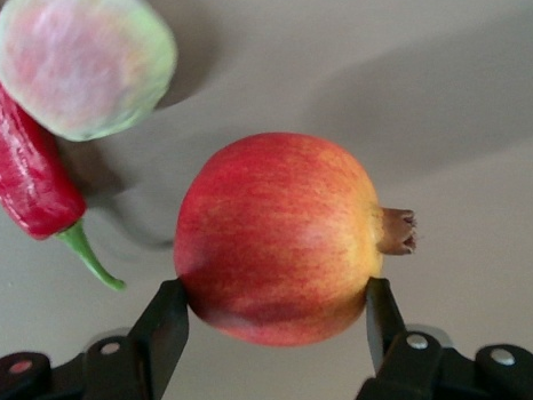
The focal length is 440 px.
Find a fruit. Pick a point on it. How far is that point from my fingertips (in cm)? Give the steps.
Where the fingertips would meet: at (275, 296), depth ≈ 16.4 cm
Fruit: at (285, 231), depth ≈ 13.5 cm
Ahead = object depth - fingertip depth = 13.5 - 16.4 = -2.9 cm
Right of the fingertips ≈ 0.5 cm
Down from the fingertips ≈ -3.1 cm
Distance = √(ahead² + right² + down²) = √((-2.9)² + 0.5² + (-3.1)²) = 4.3 cm
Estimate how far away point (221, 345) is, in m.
0.314
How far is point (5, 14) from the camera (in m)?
0.183
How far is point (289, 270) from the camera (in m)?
0.133
